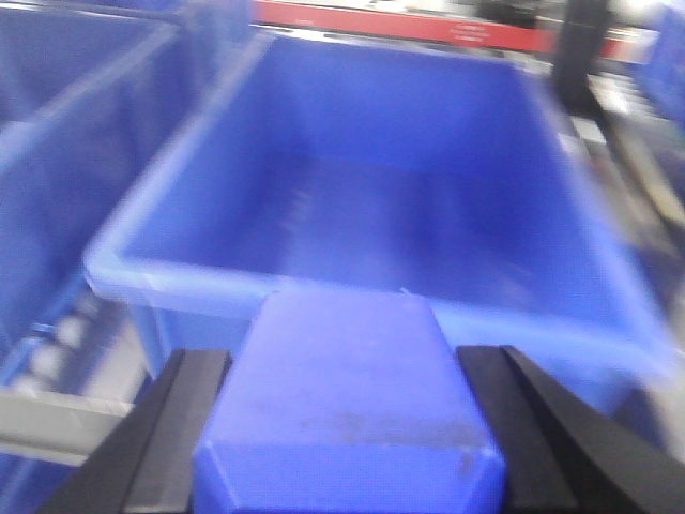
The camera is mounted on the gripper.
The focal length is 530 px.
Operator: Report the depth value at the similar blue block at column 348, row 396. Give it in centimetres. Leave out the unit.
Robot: 7.9
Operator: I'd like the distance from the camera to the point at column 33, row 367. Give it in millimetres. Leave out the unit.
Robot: 494
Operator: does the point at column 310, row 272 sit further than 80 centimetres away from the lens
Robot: No.
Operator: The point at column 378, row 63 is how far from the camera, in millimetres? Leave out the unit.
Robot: 692
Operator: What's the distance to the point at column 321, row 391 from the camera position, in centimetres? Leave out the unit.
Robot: 8.0
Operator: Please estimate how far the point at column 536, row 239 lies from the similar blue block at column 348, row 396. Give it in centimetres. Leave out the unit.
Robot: 48.0
